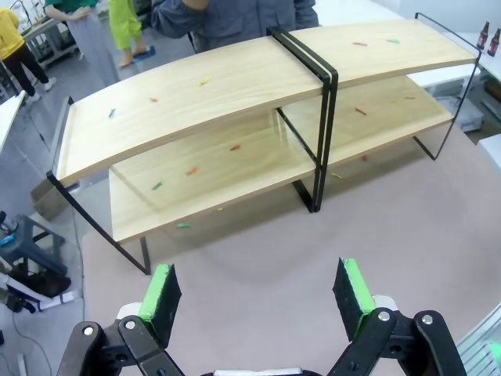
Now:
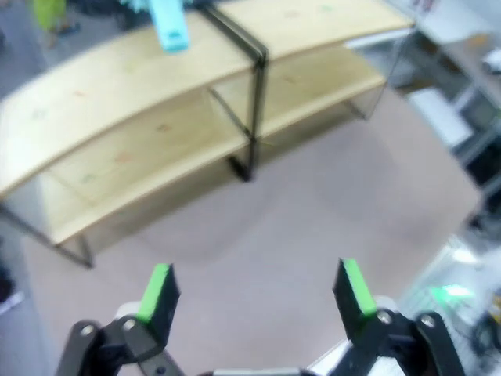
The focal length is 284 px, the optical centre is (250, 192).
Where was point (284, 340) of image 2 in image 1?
out of view
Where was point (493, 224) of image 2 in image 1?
out of view
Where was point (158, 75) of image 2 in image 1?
[229, 91]
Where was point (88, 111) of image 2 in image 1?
[161, 117]
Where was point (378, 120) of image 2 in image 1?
[447, 159]
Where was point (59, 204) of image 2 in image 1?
[122, 206]
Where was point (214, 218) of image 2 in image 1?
[275, 244]
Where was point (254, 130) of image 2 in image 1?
[322, 158]
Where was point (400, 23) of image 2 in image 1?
[465, 54]
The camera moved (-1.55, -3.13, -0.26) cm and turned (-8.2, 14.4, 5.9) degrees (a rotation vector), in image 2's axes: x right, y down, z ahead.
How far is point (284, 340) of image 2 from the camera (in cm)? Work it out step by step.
In image 1: out of view, so can't triangulate
Estimated depth ≈ 51.8 cm
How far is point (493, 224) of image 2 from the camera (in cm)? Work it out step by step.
In image 1: out of view, so can't triangulate
Estimated depth ≈ 142.7 cm
